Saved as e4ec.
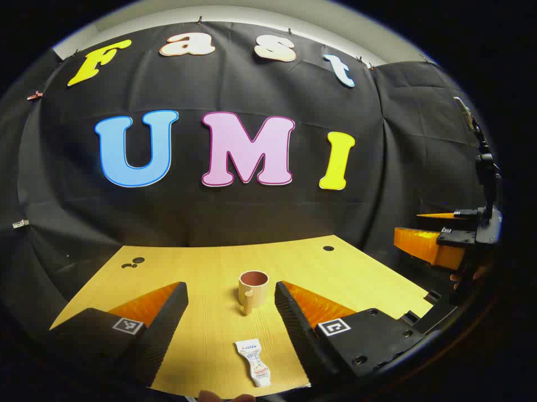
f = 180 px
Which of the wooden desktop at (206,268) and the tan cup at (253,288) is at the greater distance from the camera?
The wooden desktop.
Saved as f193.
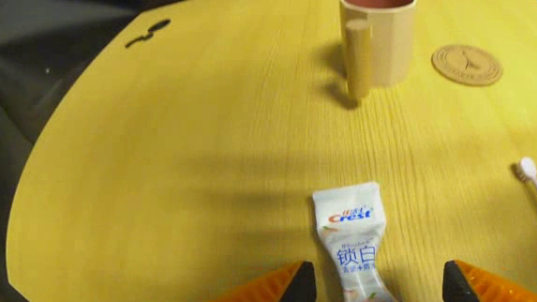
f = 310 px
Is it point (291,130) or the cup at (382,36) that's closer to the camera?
The cup at (382,36).
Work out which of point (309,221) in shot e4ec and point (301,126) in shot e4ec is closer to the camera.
Point (301,126) in shot e4ec.
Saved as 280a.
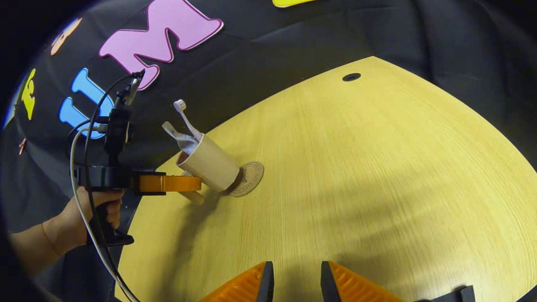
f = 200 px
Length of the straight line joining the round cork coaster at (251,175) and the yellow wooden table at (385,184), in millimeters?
243 mm.
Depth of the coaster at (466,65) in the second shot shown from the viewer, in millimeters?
286 mm.
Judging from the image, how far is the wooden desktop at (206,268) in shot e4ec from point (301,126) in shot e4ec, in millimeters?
711 mm.
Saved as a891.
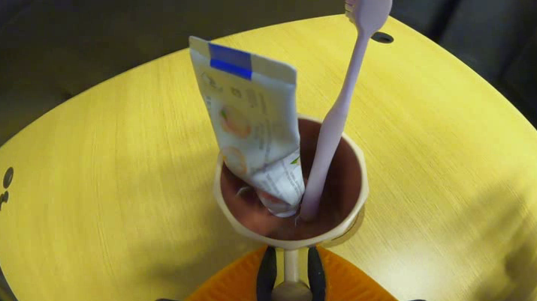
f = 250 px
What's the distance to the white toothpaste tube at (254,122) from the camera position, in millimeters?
86 mm.
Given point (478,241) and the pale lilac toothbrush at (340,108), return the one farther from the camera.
Point (478,241).
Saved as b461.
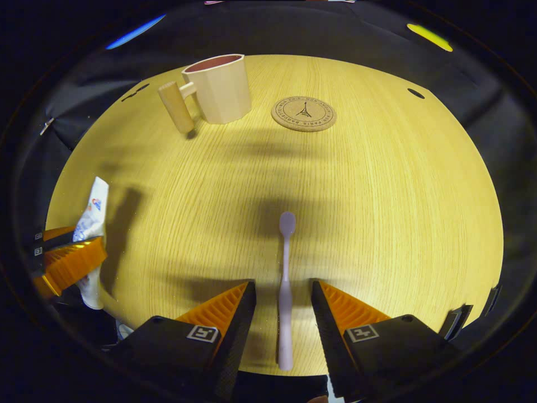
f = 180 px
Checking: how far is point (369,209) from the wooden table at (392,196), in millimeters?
36 mm.
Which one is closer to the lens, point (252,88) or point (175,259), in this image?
Point (175,259).
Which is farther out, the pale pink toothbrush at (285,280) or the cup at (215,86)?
The cup.
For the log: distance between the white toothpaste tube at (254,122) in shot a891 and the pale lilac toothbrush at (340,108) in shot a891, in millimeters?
52 mm.
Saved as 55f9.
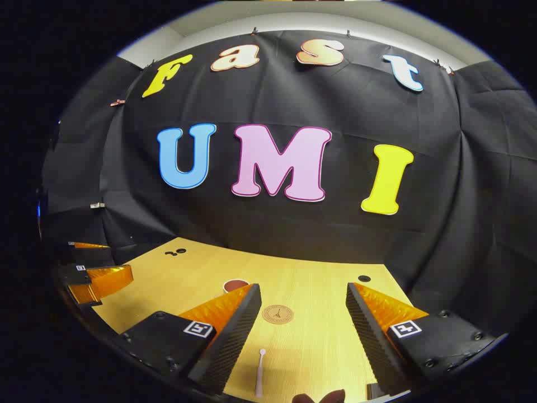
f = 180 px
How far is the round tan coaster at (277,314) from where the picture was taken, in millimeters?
405 mm.
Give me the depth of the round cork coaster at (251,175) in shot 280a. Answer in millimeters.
377 mm.
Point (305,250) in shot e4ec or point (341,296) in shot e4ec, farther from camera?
Point (305,250) in shot e4ec.
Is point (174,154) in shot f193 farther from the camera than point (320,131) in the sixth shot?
No.
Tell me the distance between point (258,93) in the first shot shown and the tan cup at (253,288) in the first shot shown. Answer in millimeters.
711 mm.
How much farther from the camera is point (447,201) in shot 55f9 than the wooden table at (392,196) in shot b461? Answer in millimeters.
333 mm.
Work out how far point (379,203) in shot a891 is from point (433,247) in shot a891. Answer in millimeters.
84 mm.
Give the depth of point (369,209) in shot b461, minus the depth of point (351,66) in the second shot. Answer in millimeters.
-86 mm.
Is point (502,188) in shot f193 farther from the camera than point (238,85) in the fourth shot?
Yes.
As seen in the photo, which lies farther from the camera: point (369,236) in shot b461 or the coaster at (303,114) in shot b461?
The coaster at (303,114) in shot b461.
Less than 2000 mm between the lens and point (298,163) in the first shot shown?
Yes.
